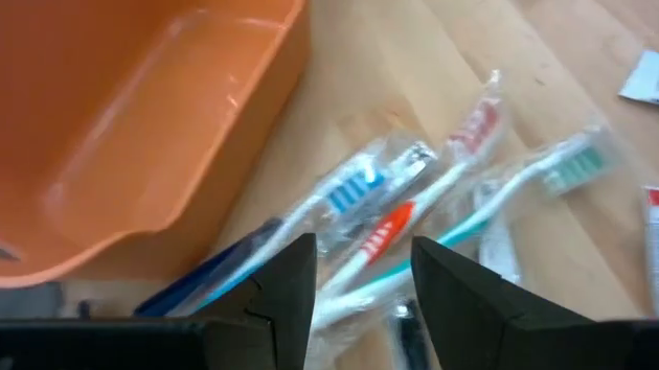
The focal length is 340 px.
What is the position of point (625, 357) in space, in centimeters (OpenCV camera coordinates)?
(3.3, 1.9, 3.7)

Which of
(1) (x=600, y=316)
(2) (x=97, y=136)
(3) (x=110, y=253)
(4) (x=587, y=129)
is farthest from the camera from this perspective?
(2) (x=97, y=136)

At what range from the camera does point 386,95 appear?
0.657 feet

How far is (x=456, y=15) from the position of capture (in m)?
0.217

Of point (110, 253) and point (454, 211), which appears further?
point (454, 211)

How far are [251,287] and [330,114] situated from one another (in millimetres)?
147

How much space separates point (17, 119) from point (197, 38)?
11.6 centimetres

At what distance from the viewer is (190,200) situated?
0.139 metres

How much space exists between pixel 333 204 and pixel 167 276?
0.089m

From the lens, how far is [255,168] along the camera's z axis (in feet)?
0.638

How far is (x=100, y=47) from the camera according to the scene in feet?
0.702

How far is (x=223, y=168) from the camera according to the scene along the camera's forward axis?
15.8 cm

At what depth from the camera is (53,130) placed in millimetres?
203

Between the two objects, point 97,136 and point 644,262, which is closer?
point 644,262

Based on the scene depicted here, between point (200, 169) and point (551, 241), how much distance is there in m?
0.160

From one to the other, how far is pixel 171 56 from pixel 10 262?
0.535 feet

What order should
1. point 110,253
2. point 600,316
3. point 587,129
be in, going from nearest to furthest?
point 110,253, point 600,316, point 587,129

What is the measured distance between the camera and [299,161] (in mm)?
192

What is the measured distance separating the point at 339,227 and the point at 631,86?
0.171m

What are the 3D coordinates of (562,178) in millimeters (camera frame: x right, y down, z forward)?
(113, -3, 162)

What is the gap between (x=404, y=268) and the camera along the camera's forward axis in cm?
15.7

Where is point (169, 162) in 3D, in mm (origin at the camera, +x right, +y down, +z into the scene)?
(-95, -13, 201)
